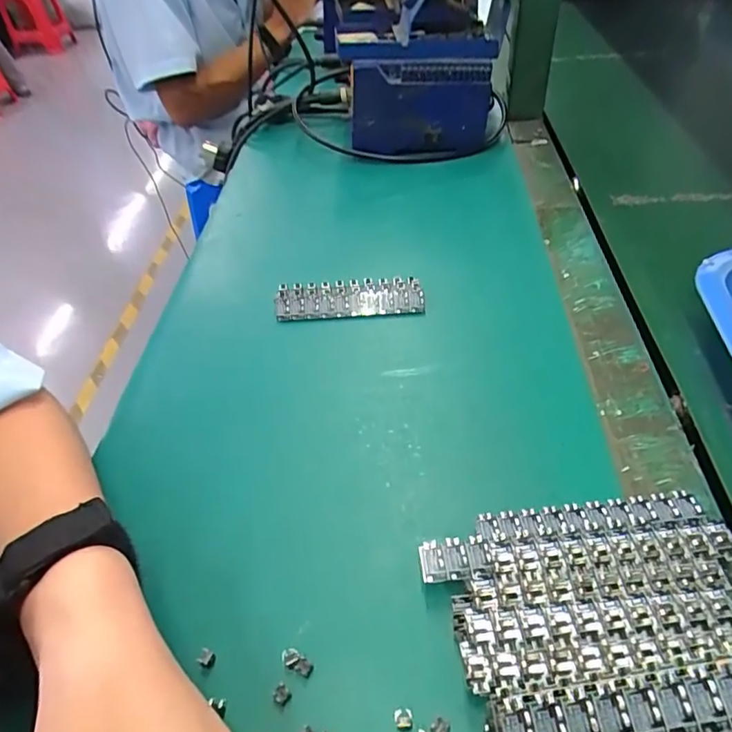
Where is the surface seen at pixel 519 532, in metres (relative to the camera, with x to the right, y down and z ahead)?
(0.073, 0.079, 0.257)

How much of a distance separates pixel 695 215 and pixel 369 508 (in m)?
0.397

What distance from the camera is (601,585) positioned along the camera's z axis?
23.3 centimetres

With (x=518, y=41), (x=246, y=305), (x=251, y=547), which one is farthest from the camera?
(x=518, y=41)

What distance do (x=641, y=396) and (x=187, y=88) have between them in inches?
39.15

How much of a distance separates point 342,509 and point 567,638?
123mm

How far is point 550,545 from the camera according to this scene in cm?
24.8

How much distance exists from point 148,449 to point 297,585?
0.135 meters

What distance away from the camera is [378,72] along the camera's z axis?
0.531 meters

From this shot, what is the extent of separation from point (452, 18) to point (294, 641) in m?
0.588

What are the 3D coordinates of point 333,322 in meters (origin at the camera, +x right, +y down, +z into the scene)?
(-0.024, -0.032, 0.398)

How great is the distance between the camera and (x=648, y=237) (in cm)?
46.9

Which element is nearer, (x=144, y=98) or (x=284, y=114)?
(x=284, y=114)

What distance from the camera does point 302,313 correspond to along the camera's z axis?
0.400m

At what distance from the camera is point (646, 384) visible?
334mm

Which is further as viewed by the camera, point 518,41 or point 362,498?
point 518,41

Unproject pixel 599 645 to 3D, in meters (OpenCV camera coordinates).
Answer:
(0.093, 0.111, 0.215)

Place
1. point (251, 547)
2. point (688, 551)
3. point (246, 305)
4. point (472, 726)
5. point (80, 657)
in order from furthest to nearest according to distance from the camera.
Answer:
point (246, 305) → point (251, 547) → point (688, 551) → point (472, 726) → point (80, 657)

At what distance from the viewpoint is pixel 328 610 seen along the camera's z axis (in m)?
0.252

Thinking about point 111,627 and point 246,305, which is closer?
point 111,627

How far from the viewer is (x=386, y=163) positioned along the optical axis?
1.899 ft

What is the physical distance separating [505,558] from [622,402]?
0.139 metres

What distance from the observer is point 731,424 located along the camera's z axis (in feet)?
1.041
